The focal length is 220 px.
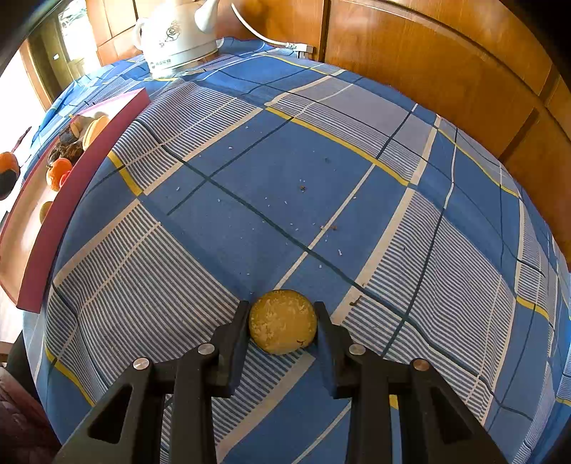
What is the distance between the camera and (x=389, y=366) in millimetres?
70

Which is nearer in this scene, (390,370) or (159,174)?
(390,370)

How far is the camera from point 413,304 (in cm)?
12.4

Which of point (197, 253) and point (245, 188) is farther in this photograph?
point (245, 188)

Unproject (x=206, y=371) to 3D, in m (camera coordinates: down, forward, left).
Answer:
(0.044, 0.068, 0.027)

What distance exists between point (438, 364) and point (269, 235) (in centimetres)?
15.0

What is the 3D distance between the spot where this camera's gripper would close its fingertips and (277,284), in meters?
0.016

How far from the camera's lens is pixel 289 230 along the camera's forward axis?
0.478 ft

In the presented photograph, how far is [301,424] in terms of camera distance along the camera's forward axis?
94mm

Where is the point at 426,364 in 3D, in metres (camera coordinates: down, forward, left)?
(0.045, 0.062, -0.056)

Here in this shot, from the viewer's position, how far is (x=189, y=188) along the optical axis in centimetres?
15.8

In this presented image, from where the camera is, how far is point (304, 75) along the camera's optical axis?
0.248m

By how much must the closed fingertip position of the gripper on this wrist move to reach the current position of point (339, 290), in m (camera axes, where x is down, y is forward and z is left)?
(-0.011, 0.000, -0.035)

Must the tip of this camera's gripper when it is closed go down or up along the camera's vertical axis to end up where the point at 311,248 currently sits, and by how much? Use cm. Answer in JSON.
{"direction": "up", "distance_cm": 3.7}

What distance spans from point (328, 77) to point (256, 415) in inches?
15.52

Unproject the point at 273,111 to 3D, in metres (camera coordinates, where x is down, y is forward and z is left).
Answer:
(-0.148, 0.202, 0.008)

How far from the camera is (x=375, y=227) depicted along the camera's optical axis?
0.149 meters

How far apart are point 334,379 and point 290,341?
0.034 m

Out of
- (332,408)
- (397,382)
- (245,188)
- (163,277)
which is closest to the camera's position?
(397,382)

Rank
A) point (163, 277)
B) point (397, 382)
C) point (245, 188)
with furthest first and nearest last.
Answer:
point (245, 188)
point (163, 277)
point (397, 382)

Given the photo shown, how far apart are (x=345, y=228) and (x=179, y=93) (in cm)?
26.3

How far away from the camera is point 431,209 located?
0.513 ft

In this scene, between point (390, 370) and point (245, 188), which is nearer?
point (390, 370)

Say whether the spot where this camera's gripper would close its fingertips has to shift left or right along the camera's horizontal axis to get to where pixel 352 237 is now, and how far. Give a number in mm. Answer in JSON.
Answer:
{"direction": "right", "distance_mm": 48}

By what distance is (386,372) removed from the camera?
6.2 centimetres

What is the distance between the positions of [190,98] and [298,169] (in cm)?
18.1

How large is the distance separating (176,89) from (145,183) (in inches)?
6.38
